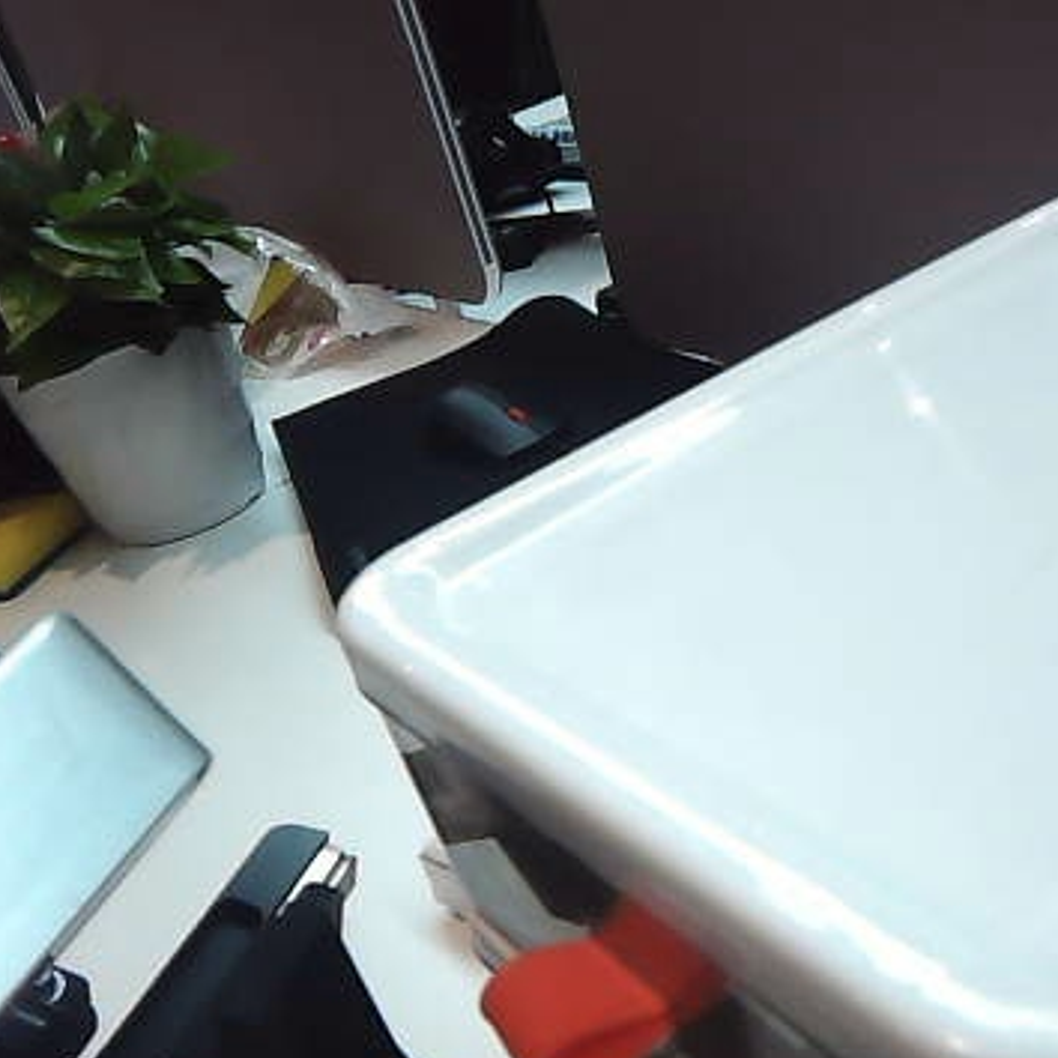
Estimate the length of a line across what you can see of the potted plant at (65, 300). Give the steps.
Actual size ≈ 19.2 cm
Edges: (5, 392), (174, 139)
Apparent size = √((174 - 5)² + (392 - 139)²) = 304 px
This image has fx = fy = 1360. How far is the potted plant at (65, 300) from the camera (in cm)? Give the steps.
Distance = focal length × actual size / apparent size = 1360 × 19.2 / 304 = 85.9 cm
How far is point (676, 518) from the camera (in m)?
0.180
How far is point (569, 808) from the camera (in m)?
0.140
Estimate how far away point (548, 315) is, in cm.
103.4
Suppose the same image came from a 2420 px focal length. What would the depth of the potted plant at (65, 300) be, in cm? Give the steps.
Distance = focal length × actual size / apparent size = 2420 × 19.2 / 304 = 152.8 cm
